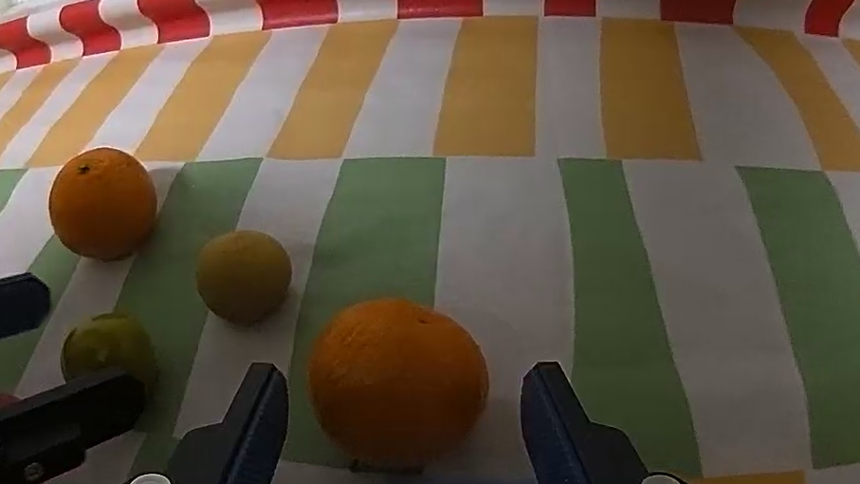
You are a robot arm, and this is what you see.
is the large orange at (397, 381) over 2 cm wide
(yes/no)
Answer: yes
Between the large orange at (397, 381) and the striped cloth at (846, 274), which is nearer the lens?
Answer: the large orange
Distance from the large orange at (397, 381) to the striped cloth at (846, 274)?
Answer: approximately 15.0 cm
